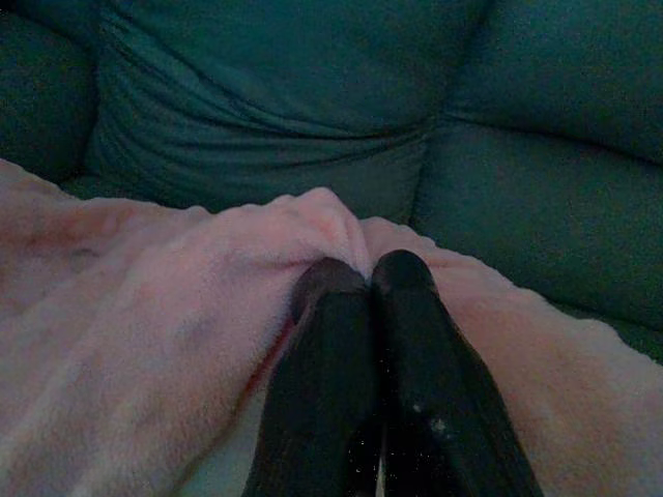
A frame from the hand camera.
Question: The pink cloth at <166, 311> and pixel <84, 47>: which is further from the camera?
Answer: Pixel <84, 47>.

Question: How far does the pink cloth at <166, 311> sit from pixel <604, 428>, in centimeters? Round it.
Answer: About 9 cm.

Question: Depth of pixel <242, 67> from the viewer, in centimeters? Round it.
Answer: About 54 cm.

